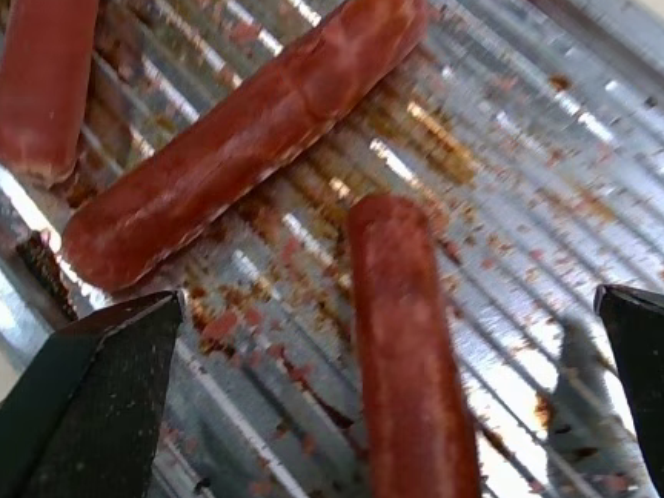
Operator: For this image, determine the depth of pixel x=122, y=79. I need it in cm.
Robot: It's 14.1 centimeters away.
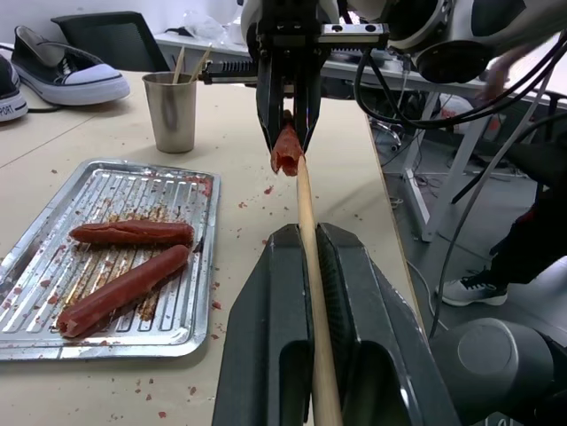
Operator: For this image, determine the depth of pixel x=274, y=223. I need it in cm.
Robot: It's 32.6 centimeters away.
